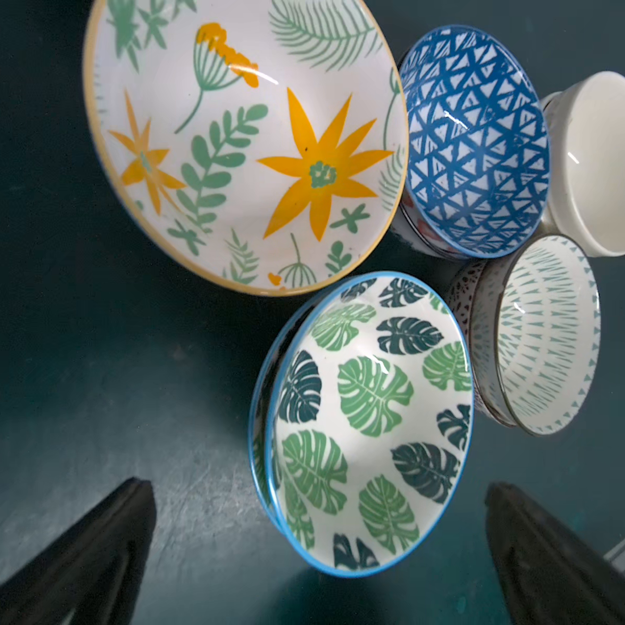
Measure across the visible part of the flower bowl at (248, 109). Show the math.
True size: about 11.7 cm
Edges: (96, 147), (407, 147)
Size in pixels = 407 - 96 = 311 px
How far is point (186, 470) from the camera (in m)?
0.170
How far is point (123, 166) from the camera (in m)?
0.107
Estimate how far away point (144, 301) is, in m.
0.161
